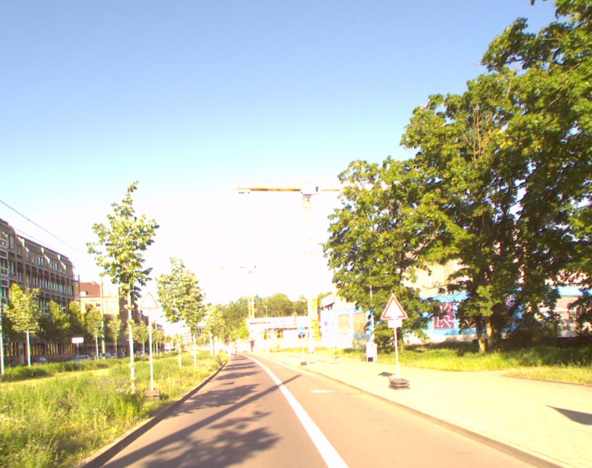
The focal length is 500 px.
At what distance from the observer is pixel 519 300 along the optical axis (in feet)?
99.9

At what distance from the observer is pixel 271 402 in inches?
506

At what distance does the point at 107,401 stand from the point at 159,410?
1.39 metres

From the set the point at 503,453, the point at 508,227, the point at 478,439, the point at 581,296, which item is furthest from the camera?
the point at 508,227

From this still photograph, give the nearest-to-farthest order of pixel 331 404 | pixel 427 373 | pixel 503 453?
pixel 503 453 → pixel 331 404 → pixel 427 373

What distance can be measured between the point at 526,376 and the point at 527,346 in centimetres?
970

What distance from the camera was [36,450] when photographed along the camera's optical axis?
5076 mm

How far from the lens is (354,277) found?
36.5 m

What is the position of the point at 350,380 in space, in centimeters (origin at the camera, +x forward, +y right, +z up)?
(1925, 210, -565)

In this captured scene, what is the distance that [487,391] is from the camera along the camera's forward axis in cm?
1307

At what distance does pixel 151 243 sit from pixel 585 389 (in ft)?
40.4

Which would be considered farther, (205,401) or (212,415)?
(205,401)

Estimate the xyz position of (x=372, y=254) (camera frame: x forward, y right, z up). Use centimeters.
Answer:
(3395, 486, -143)

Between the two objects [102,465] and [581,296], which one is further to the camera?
[581,296]

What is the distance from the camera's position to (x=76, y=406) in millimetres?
8577

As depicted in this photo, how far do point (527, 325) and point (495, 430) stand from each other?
80.7ft

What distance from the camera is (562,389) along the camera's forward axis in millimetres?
12915

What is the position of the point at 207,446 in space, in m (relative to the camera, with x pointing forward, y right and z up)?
(7.02, -1.34, -3.12)

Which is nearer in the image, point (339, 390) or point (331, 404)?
point (331, 404)

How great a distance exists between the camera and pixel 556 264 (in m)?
29.6

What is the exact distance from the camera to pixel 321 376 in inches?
951

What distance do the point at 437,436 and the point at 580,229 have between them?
1180 centimetres

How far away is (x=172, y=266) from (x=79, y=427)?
17.2 m
